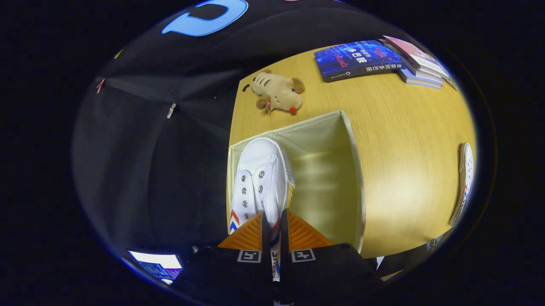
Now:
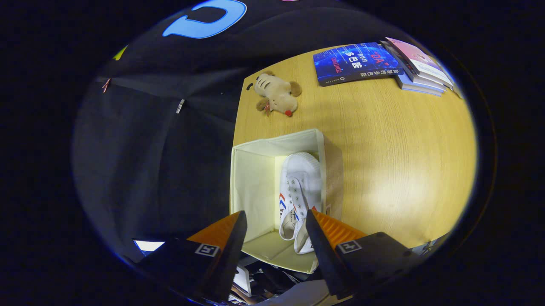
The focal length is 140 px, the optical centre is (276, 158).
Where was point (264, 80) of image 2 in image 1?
[263, 78]
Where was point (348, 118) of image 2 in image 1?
[358, 113]
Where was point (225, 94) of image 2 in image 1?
[218, 98]
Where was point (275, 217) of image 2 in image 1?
hidden
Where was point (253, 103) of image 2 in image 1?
[251, 102]
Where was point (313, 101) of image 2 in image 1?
[318, 97]
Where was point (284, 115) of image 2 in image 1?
[287, 114]
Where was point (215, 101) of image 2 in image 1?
[208, 106]
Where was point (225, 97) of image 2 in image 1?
[218, 101]
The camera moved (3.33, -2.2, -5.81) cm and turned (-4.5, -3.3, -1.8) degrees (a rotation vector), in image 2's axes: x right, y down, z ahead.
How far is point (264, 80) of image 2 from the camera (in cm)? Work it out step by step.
Same point in image 1: (263, 78)
Lens distortion: too large to triangulate
Estimated depth ~ 44.8 cm
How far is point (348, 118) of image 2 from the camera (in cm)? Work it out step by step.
Same point in image 1: (358, 113)
Lens distortion: too large to triangulate
Estimated depth ~ 32.0 cm
